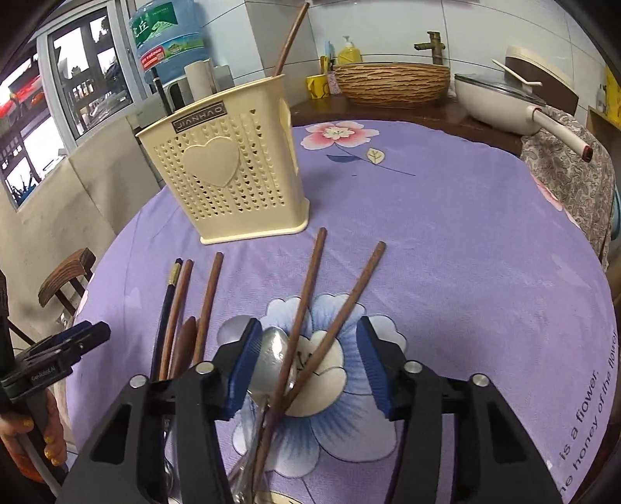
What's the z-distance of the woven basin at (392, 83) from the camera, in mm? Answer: 470 mm.
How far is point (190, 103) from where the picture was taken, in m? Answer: 0.58 m.
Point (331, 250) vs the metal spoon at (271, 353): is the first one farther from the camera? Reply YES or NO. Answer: YES.
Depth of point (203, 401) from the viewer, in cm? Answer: 6 cm.
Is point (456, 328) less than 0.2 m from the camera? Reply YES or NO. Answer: YES.
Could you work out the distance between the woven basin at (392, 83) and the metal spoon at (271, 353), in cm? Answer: 66 cm.
